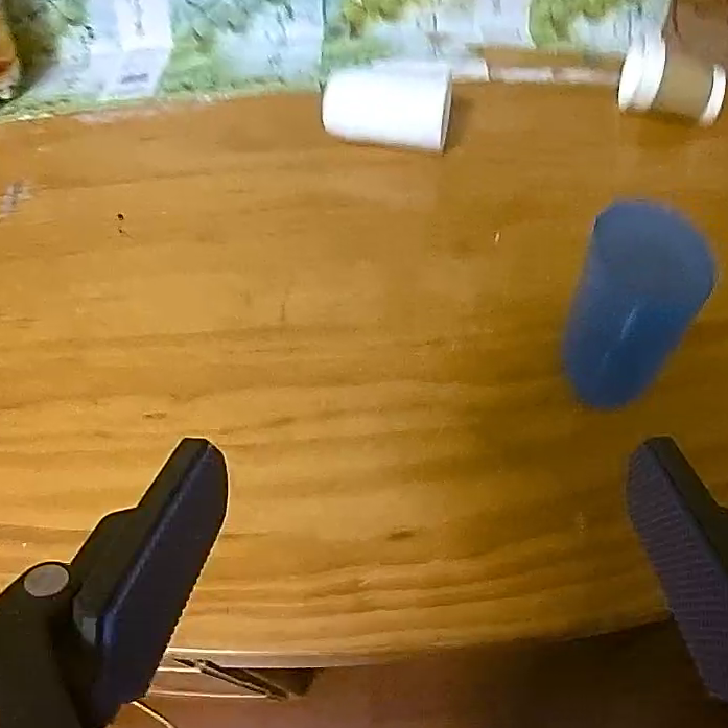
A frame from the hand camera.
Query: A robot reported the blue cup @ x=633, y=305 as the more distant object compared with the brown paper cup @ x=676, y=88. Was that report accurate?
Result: no
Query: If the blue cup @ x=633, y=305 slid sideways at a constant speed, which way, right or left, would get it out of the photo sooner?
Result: right
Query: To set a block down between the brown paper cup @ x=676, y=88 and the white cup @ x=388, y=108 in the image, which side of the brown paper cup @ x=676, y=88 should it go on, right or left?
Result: left
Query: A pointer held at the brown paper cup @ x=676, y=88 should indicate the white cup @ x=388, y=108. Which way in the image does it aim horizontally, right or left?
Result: left
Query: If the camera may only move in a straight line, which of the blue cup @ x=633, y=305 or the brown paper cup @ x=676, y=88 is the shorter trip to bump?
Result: the blue cup
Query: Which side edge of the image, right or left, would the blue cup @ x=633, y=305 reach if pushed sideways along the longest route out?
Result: left
